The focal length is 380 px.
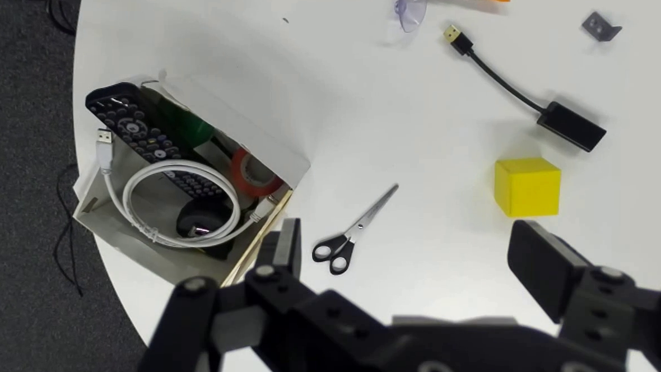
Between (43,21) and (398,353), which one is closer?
(398,353)

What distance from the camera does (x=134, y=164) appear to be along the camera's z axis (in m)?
0.46

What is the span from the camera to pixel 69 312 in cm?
159.0

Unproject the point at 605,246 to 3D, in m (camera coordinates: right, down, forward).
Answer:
(0.322, 0.071, 0.452)

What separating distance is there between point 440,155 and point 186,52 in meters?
0.32

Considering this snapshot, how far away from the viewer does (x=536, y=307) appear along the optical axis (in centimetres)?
48.8

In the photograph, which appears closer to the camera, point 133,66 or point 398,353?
point 398,353

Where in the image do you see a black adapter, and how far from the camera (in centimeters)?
(571,127), 40.2 centimeters

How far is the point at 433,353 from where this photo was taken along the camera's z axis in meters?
0.08

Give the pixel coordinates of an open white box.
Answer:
(239,127)

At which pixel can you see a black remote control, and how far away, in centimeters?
[129,122], 34.4 centimeters

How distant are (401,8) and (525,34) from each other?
129mm

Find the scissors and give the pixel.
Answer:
(360,226)

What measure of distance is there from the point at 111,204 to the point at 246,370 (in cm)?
32.0

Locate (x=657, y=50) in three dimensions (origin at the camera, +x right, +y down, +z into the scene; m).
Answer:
(0.325, -0.134, 0.382)

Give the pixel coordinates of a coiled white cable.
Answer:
(175, 165)

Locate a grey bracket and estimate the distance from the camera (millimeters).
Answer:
[599,27], 379 millimeters

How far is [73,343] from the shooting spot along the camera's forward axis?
164.6 cm

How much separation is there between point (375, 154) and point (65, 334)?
180.3 centimetres

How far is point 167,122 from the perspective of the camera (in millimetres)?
364

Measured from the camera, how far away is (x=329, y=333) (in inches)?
3.27

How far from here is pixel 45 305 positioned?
5.230ft

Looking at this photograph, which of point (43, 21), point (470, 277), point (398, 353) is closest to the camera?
point (398, 353)
